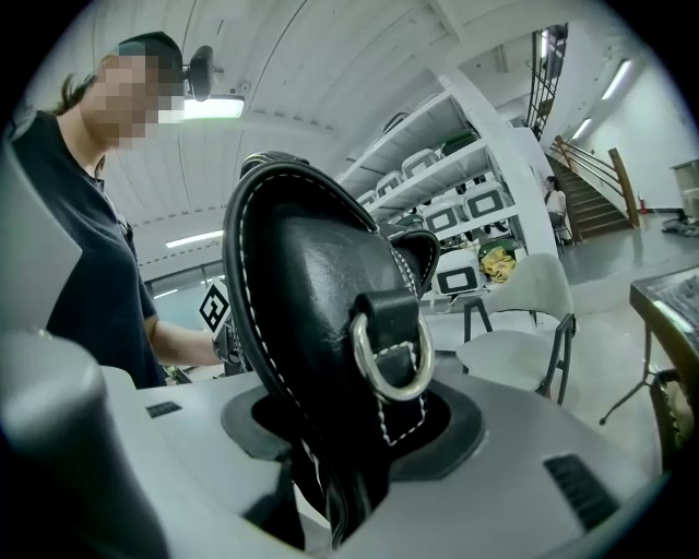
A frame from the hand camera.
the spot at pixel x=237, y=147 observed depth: 1.484 m.
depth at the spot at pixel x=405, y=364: 0.067 m.
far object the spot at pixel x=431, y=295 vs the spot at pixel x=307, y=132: The spot at pixel x=307, y=132.
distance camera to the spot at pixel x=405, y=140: 1.081 m.
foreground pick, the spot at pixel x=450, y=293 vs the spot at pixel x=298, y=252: The spot at pixel x=298, y=252.
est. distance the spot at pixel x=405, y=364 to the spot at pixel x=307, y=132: 2.532 m.
